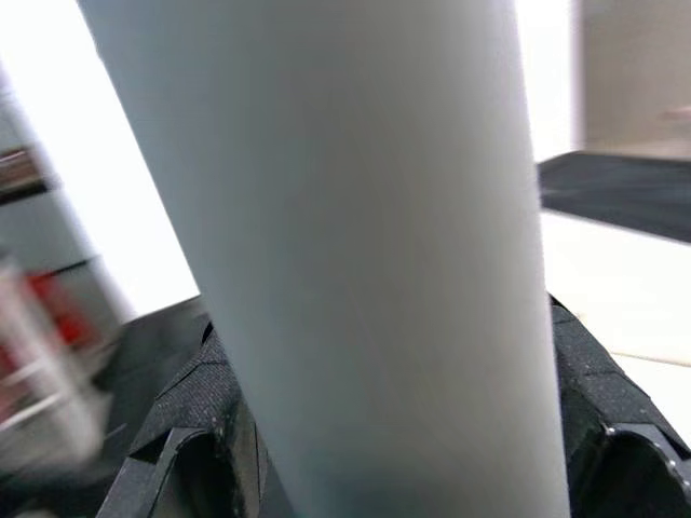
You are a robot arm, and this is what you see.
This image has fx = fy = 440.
(1) How far away does the spot at pixel (568, 342) sit from the point where this was shot? Use inches. Tell me briefly.
Solution: Looking through the camera, the spot at pixel (568, 342) is about 2.8 in away.
(2) How far away does the spot at pixel (577, 465) sit from the point where this was shot? Use inches. Tell me briefly.
Solution: Looking through the camera, the spot at pixel (577, 465) is about 2.4 in away.
(3) How far away does the spot at pixel (203, 133) sit from the point where this was shot? Use inches. Tell me briefly.
Solution: Looking through the camera, the spot at pixel (203, 133) is about 1.8 in away.
(4) How far away does the spot at pixel (376, 277) sit from the point where this was shot? Use inches. Tell me briefly.
Solution: Looking through the camera, the spot at pixel (376, 277) is about 1.9 in away.
(5) How far away does the spot at pixel (201, 399) sit from the point where this was shot? Use inches. Tell me briefly.
Solution: Looking through the camera, the spot at pixel (201, 399) is about 2.6 in away.
(6) How far away does the spot at pixel (487, 107) sit from the point where this was shot? Use inches. Tell me briefly.
Solution: Looking through the camera, the spot at pixel (487, 107) is about 1.8 in away.
